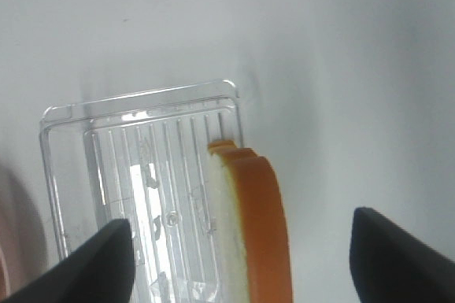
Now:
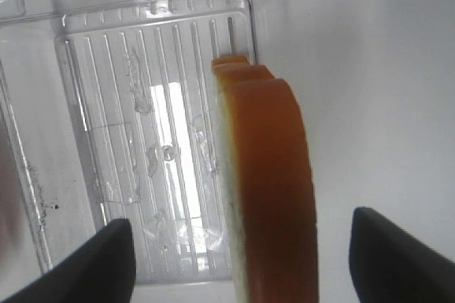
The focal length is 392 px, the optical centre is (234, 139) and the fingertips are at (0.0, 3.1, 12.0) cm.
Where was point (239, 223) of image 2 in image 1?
[240, 247]
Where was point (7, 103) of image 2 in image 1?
[53, 183]
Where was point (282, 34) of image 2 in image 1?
[258, 122]
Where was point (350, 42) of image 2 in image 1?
[310, 127]
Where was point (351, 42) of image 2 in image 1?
[311, 126]
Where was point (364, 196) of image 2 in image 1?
[326, 247]
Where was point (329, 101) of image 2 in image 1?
[297, 172]
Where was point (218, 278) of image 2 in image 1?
out of view
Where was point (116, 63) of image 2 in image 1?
[132, 149]
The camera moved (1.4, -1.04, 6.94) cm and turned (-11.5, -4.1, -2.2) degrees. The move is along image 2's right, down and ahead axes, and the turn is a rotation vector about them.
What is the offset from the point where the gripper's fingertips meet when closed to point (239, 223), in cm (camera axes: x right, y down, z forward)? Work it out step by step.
Same point in image 1: (240, 247)
Lens distortion: small
Without the rotation = (240, 247) rotated by (11.5, 4.1, 2.2) degrees = (265, 167)
Disparity in y = 167 - 223 = -56 px
Pixels from centre = 167 - 139 = 28 px
Depth = (focal length * move down - pixels from centre * move ahead) / disparity = (392 * (-1.04) - 28 * 6.94) / (-56) = (-407.68 - 194.32) / (-56) = -602 / (-56) = 10.8 cm
Right of the camera = (x - centre x) * depth / focal length = (239 - 234) * 10.8 / 392 = 0.1 cm
Down from the camera = (y - centre y) * depth / focal length = (223 - 139) * 10.8 / 392 = 2.3 cm
Offset = (right, down, depth) - fingertips = (0.1, 2.3, 10.8) - (0.0, 3.1, 12.0) = (0.1, -0.8, -1.2) cm
Would closing now pinch that exact spot? maybe
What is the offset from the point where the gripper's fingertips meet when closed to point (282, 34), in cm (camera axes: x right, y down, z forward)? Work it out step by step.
Same point in image 1: (258, 122)
Lens distortion: small
Without the rotation = (258, 122) rotated by (11.5, 4.1, 2.2) degrees = (290, 42)
Disparity in x = 290 - 282 = 8 px, too small to triangulate
Depth: about 22.4 cm
Right of the camera = (x - centre x) * depth / focal length = (282 - 234) * 22.4 / 392 = 2.7 cm
Down from the camera = (y - centre y) * depth / focal length = (34 - 139) * 22.4 / 392 = -6.0 cm
Offset = (right, down, depth) - fingertips = (2.7, -6.0, 22.4) - (0.0, 3.1, 12.0) = (2.7, -9.1, 10.4) cm
Would closing now pinch that exact spot? no
